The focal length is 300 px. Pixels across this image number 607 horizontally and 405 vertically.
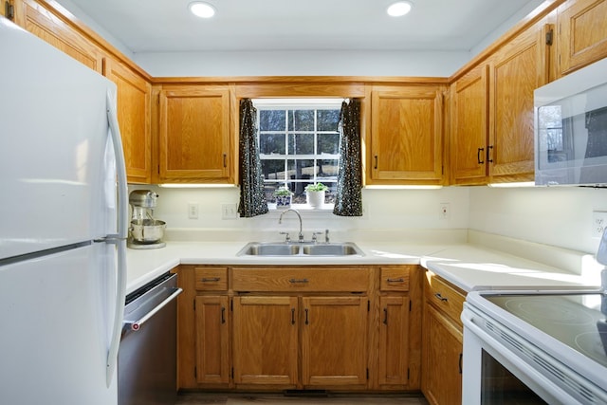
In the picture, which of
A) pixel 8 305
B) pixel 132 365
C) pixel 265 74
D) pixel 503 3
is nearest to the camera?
pixel 8 305

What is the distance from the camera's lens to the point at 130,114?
188 centimetres

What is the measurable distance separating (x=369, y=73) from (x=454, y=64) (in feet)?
2.21

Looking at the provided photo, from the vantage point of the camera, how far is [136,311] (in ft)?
4.29

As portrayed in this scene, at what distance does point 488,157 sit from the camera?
1.69m

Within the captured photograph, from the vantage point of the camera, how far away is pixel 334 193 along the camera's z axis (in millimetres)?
2598

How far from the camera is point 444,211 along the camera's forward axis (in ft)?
7.92

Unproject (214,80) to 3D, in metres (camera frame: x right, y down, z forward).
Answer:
(-0.62, -0.85, 2.11)

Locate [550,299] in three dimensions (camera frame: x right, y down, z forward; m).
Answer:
(0.93, 0.36, 1.15)

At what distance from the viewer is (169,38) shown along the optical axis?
2.19m

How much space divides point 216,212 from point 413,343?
5.47ft

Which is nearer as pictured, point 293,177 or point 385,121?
point 385,121

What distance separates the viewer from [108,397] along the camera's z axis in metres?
0.96

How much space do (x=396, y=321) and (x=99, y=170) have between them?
5.62ft

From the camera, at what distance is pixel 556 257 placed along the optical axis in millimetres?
1582

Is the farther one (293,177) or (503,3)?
(293,177)

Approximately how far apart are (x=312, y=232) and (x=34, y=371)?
1.84 meters

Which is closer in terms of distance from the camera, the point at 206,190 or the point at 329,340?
the point at 329,340

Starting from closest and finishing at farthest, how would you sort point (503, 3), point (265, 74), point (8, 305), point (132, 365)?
point (8, 305), point (132, 365), point (503, 3), point (265, 74)

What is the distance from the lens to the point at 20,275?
25.7 inches

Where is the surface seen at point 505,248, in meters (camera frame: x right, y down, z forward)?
(1.30, 0.30, 1.95)

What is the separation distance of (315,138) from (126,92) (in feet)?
4.61

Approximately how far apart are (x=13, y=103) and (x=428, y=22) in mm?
2210
